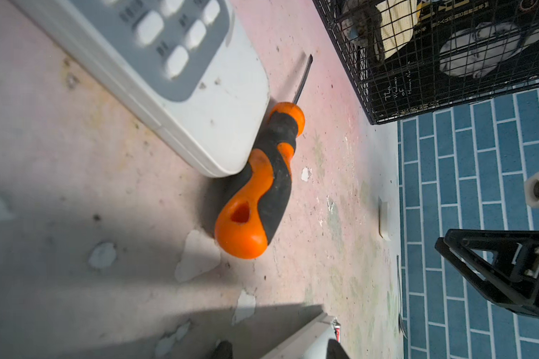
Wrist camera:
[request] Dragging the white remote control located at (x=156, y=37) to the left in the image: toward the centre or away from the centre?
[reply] away from the centre
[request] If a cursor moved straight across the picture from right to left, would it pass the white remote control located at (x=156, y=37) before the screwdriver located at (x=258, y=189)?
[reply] no
